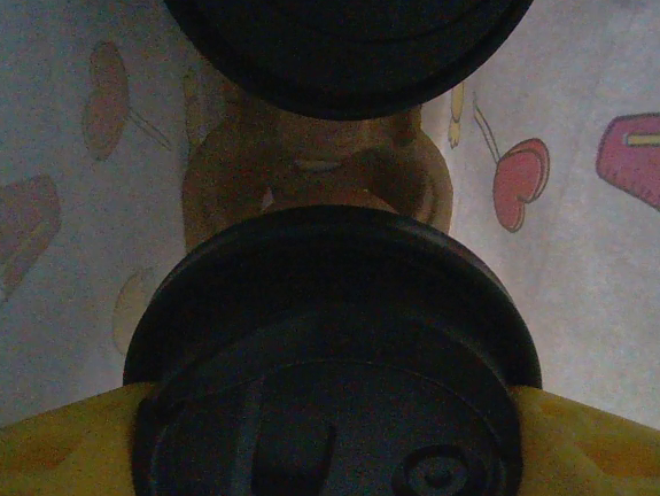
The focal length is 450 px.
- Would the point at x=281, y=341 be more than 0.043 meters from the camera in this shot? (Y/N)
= Y
